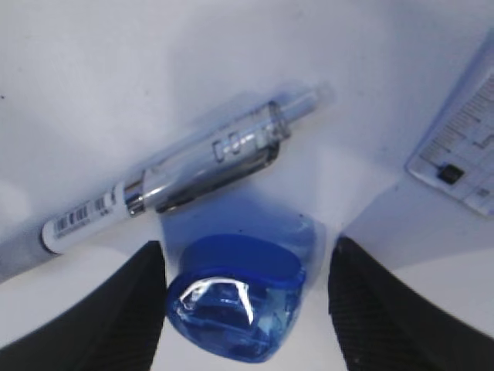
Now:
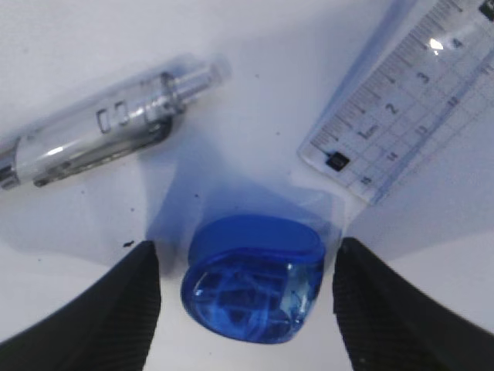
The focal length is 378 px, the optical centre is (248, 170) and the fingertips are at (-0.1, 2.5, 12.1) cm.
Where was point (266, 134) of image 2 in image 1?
[370, 151]
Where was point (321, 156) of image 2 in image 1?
[432, 170]
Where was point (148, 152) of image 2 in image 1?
[259, 175]
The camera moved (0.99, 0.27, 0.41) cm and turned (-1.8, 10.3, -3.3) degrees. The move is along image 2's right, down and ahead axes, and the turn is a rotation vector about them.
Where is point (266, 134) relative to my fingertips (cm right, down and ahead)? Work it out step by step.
In image 1: (370, 151)
Lens distortion: small
Corrected for the turn = (370, 151) rotated by (1.8, -10.3, 3.3) degrees = (300, 145)
Disparity in x = 300 - 266 = 34 px
Pixels from centre = 300 - 248 = 52 px
Depth = (focal length * move right - pixels from centre * move ahead) / disparity = (378 * 0.99 - 52 * 0.41) / 34 = (374.22 - 21.32) / 34 = 352.9 / 34 = 10.4 cm
Right of the camera = (x - centre x) * depth / focal length = (266 - 248) * 10.4 / 378 = 0.5 cm
Down from the camera = (y - centre y) * depth / focal length = (134 - 170) * 10.4 / 378 = -1.0 cm
From the fingertips = (right, down, depth) - fingertips = (0.5, -1.0, 10.4) - (-0.1, 2.5, 12.1) = (0.6, -3.5, -1.7) cm
Between the fingers? no
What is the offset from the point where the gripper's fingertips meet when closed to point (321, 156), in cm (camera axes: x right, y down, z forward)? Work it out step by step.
In image 1: (432, 170)
Lens distortion: small
Corrected for the turn = (432, 170) rotated by (1.8, -10.3, 3.3) degrees = (354, 167)
Disparity in x = 354 - 321 = 33 px
Pixels from centre = 354 - 248 = 106 px
Depth = (focal length * move right - pixels from centre * move ahead) / disparity = (378 * 0.99 - 106 * 0.41) / 33 = (374.22 - 43.46) / 33 = 330.76 / 33 = 10.0 cm
Right of the camera = (x - centre x) * depth / focal length = (321 - 248) * 10.0 / 378 = 1.9 cm
Down from the camera = (y - centre y) * depth / focal length = (156 - 170) * 10.0 / 378 = -0.4 cm
From the fingertips = (right, down, depth) - fingertips = (1.9, -0.4, 10.0) - (-0.1, 2.5, 12.1) = (2.0, -2.9, -2.1) cm
Between the fingers? no
